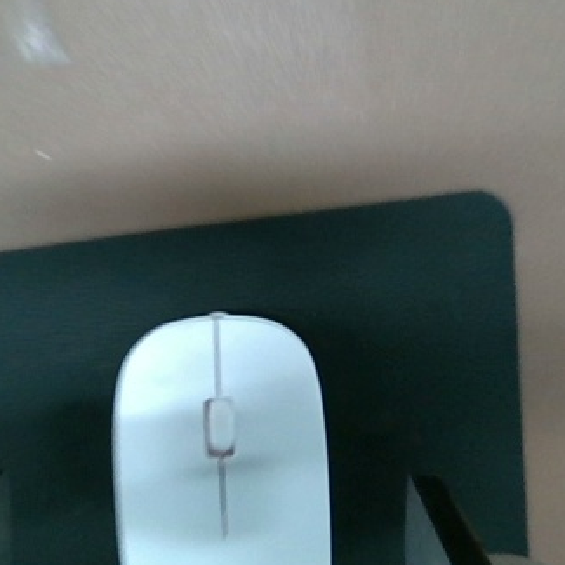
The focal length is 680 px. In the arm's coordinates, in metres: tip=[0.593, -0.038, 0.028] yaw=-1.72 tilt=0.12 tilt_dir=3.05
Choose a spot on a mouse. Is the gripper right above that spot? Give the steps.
Mouse: pixel (218, 409)
Spot straight below the gripper: (213, 452)
Gap right in the image ≈ 0.001 m
Gap up in the image ≈ 0.011 m
Image right, in the arm's axes = (cos(yaw), sin(yaw)) = (cos(-1.72), sin(-1.72)) = (-0.149, -0.989)
Image up, in the arm's axes = (-sin(yaw), cos(yaw)) = (0.989, -0.149)
Move = gap right × image right + gap up × image up = 0.001 × (-0.149, -0.989) + 0.011 × (0.989, -0.149) = (0.011, -0.003) m
Target = tip + move = (0.593, -0.038) + (0.011, -0.003) = (0.604, -0.041) m
Distance to move = √(0.011² + (-0.003)²) = 0.011 m
Lined up (within 0.02 m)? 0.011 < 0.02, so yes
